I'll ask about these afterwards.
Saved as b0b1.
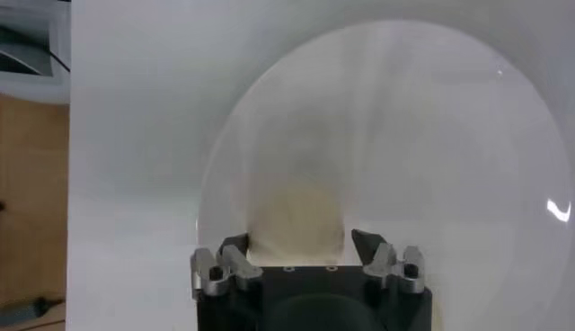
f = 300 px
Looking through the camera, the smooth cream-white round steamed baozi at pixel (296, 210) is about 233 mm away.
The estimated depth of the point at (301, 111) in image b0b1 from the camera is 231 mm.
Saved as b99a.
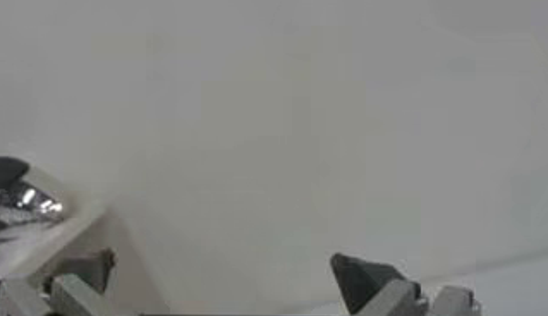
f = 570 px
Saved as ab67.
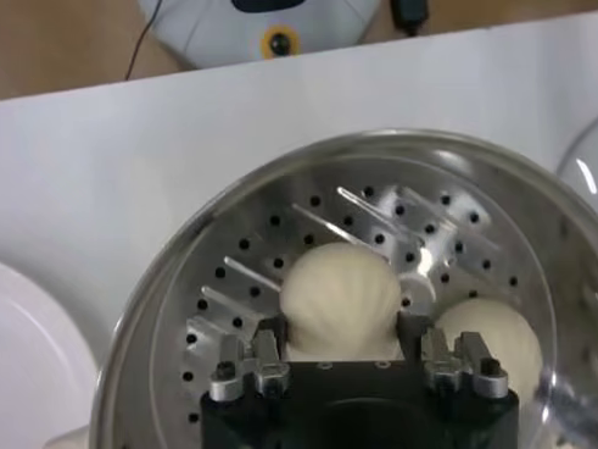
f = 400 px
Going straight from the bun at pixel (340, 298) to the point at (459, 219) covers 106 mm.
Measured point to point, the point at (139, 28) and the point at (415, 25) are 753 mm apart.
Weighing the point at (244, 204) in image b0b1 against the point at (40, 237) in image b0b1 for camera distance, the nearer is the point at (244, 204) in image b0b1.
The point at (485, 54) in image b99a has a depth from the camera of 669 mm.
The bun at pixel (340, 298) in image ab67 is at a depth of 224 mm.
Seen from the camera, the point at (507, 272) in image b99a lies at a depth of 689 mm.
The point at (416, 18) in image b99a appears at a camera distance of 668 mm.
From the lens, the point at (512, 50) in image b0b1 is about 260 mm away.
